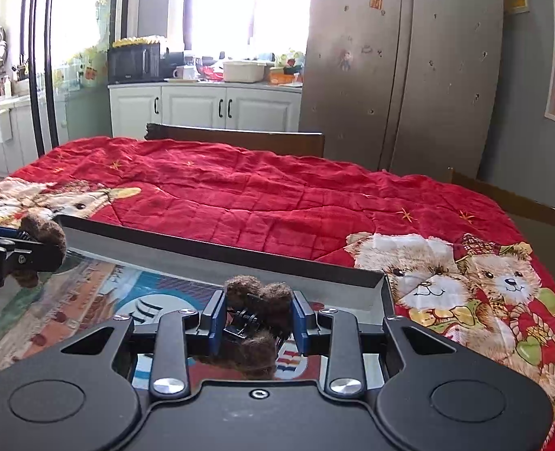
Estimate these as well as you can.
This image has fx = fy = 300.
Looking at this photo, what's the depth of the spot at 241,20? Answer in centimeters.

180.1 centimeters

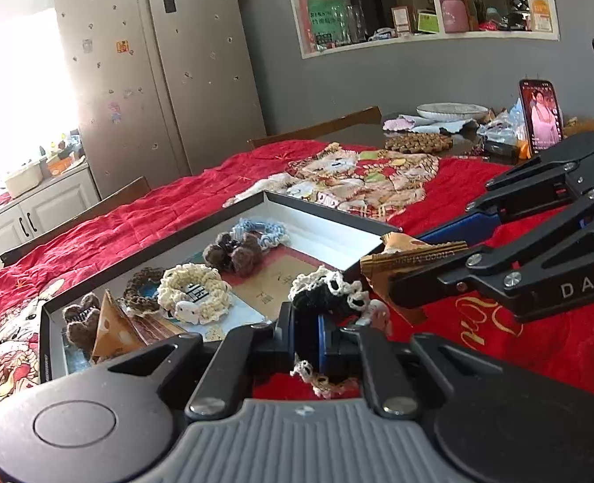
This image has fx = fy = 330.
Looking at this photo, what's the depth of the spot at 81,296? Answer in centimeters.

30.6 centimeters

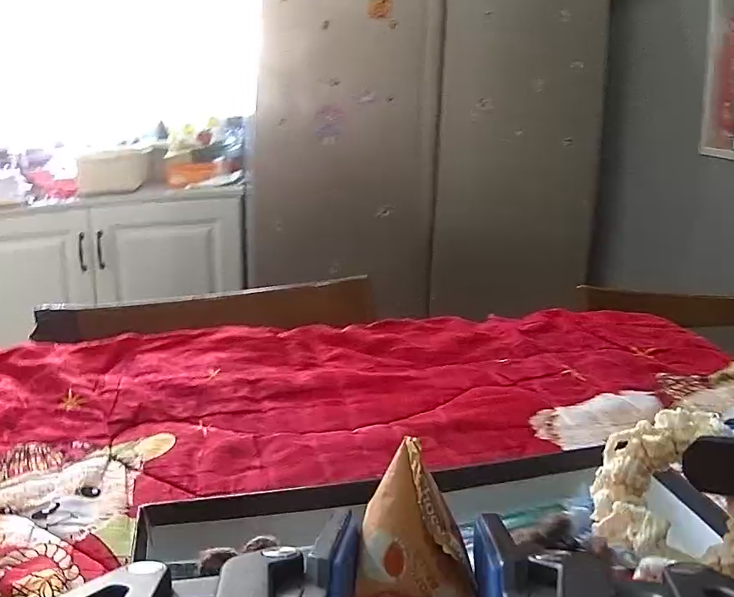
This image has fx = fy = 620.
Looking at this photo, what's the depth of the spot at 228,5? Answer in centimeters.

201.3 centimeters

